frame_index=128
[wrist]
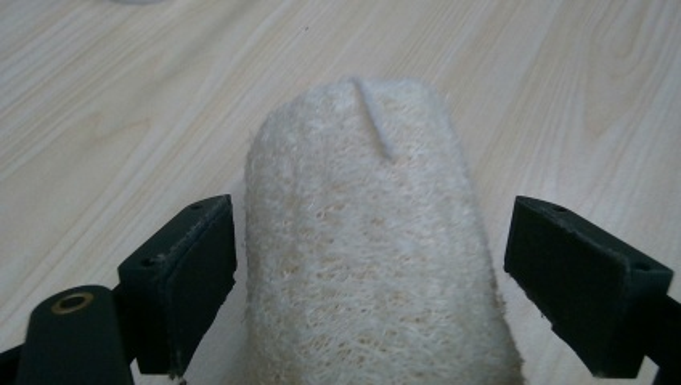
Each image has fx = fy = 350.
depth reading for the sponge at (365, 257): 69 mm
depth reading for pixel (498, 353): 67 mm
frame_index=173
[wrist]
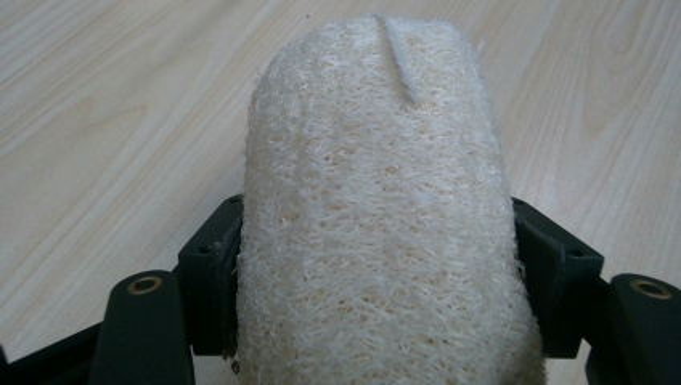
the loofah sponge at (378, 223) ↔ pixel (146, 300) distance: 43 mm
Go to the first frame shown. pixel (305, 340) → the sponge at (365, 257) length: 19 mm
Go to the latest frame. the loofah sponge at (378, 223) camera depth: 55 mm
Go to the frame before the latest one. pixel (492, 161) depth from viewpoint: 144 mm
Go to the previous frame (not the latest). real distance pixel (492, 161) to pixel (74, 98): 185 mm
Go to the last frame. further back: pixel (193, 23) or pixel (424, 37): Pixel (193, 23)
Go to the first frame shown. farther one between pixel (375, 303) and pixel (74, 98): Pixel (74, 98)
